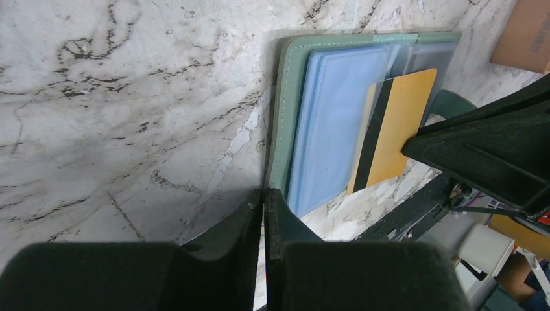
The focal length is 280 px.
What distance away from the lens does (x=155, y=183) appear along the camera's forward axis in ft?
0.364

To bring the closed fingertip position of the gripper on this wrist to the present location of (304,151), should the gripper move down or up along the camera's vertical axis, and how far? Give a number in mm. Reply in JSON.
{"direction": "up", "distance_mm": 22}

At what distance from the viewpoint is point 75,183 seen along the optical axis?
93 mm

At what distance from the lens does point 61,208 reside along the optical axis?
3.69 inches

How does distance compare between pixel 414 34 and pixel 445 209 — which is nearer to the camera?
pixel 414 34

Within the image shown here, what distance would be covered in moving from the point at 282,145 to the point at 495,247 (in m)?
0.750

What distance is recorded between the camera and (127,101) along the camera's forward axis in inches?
3.57

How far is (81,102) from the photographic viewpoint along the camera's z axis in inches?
3.27

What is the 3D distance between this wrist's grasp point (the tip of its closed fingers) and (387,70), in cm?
9.5

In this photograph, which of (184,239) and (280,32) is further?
(184,239)

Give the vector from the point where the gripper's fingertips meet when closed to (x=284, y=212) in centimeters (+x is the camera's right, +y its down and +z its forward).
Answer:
(1.0, 0.2, -4.4)

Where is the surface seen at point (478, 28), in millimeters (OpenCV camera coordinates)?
(159, -103, 220)

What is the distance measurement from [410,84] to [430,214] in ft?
0.935

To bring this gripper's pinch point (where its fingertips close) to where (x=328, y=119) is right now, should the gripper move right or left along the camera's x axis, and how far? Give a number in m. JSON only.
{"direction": "right", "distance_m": 0.033}

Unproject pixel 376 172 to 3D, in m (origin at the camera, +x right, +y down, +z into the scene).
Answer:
(0.071, 0.009, 0.201)

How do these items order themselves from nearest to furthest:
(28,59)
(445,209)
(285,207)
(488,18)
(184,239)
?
1. (28,59)
2. (285,207)
3. (184,239)
4. (488,18)
5. (445,209)

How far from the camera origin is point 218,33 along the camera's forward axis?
3.87 inches

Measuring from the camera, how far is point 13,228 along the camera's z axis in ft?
0.288

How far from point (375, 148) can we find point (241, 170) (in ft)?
0.309

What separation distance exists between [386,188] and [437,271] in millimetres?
241

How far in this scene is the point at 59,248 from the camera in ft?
0.109

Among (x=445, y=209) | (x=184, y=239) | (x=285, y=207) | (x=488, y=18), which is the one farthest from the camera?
(x=445, y=209)

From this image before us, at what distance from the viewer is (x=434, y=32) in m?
0.181

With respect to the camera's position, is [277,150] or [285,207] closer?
[285,207]

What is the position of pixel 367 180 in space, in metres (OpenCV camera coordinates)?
(0.065, 0.015, 0.202)

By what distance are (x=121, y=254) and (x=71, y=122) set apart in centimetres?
7.1

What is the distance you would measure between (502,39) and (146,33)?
0.306 m
